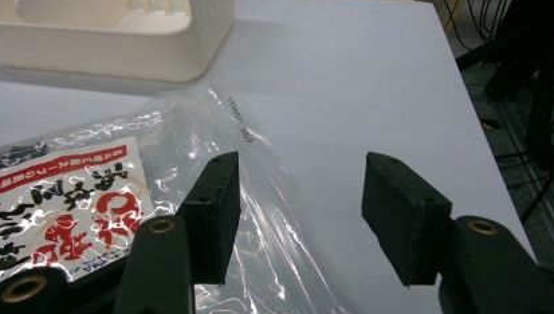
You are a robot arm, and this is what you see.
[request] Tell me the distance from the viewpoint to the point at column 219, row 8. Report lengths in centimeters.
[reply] 26.3 cm
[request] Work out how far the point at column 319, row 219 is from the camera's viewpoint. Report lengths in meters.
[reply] 0.168 m
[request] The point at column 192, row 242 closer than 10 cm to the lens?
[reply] Yes
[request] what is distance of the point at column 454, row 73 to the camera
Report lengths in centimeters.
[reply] 25.6 cm
